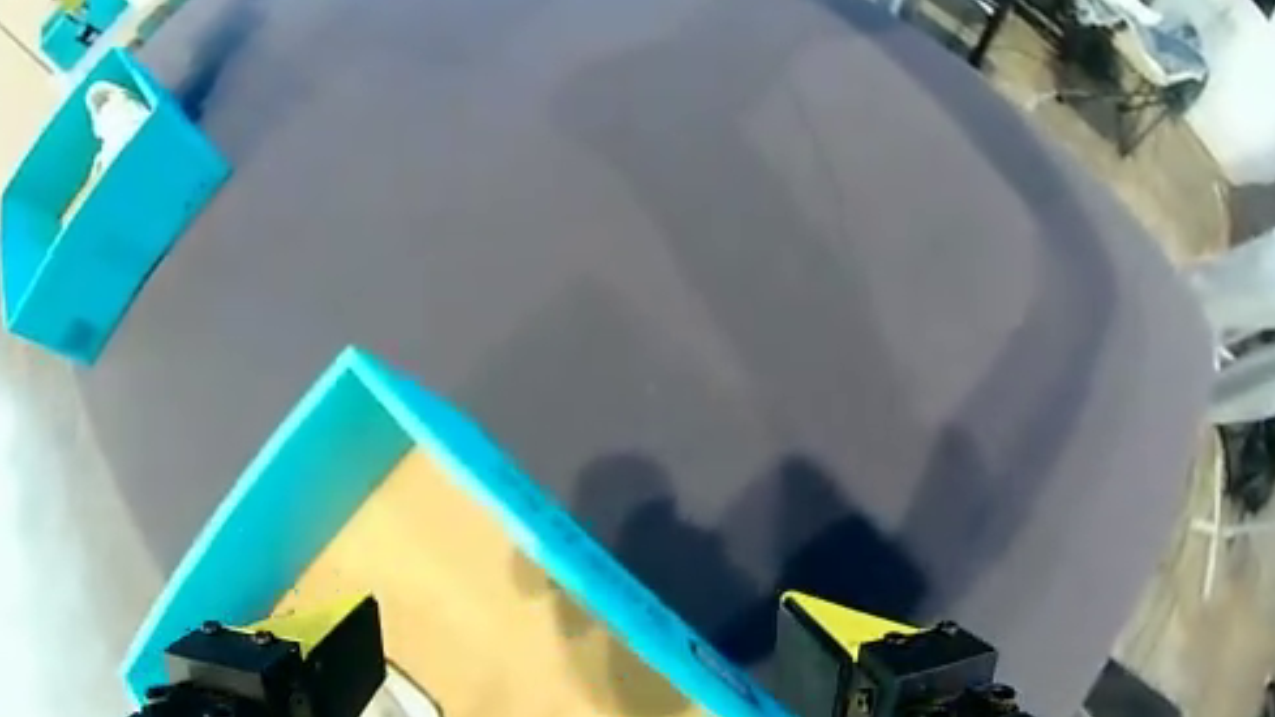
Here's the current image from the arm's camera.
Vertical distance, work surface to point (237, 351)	0.0 cm.
